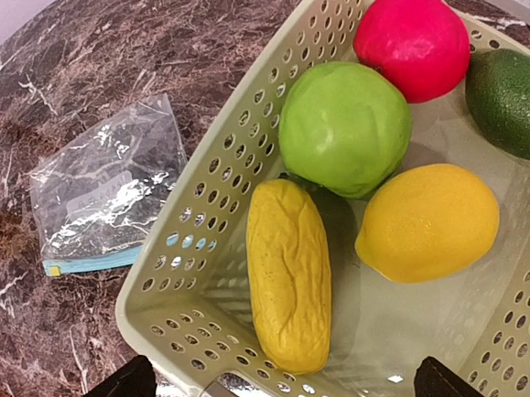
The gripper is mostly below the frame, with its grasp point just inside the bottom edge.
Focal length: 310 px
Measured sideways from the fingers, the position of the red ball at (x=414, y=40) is 0.07 m to the right.
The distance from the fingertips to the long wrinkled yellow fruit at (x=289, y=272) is 0.08 m.
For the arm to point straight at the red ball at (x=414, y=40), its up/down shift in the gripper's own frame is 0.11 m up.
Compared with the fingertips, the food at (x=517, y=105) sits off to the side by 0.14 m to the right.
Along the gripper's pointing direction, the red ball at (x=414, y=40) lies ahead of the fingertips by 0.11 m.
